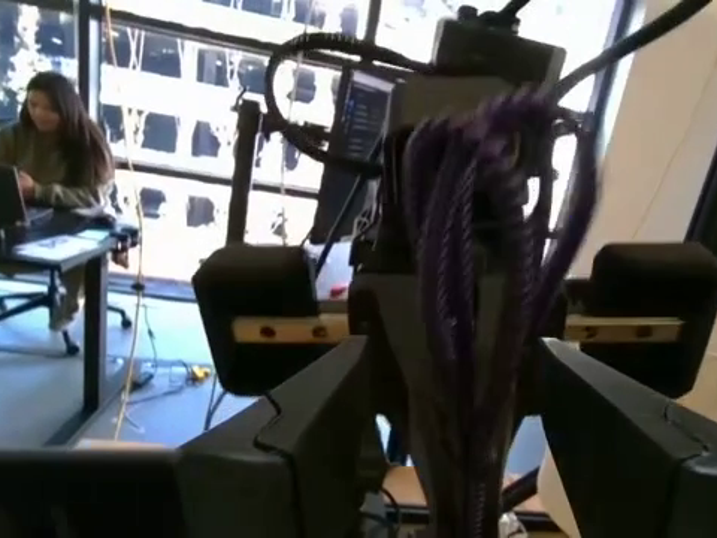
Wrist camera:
Q1. The person at (53, 144) — depth? A rough figure will do. Reply in plain English.
A1. Somewhere near 227 cm.

Q2. i need the depth for the spot at (118, 347)
A rough figure will do. Reply in plain English.
A2. Its depth is about 264 cm.

Q3. Which is closer to the camera if you compare the spot at (108, 81) and the spot at (211, 369)? Reply in plain English.
A3. Closer: the spot at (211, 369)

Q4. Estimate the distance from the camera to the spot at (212, 154). A rough figure will do. Reply in plain English.
A4. The spot at (212, 154) sits about 319 cm away.

Q5. Depth reading at the spot at (707, 444)? A rough figure will do. Reply in plain English.
A5. Roughly 6 cm.

Q6. From where this photo was taken, how far away is the spot at (133, 198)? A rough figure will do. Reply in plain English.
A6. The spot at (133, 198) sits about 324 cm away.

Q7. The spot at (136, 35) — depth? A rough figure will do. Reply in plain English.
A7. That's 297 cm.

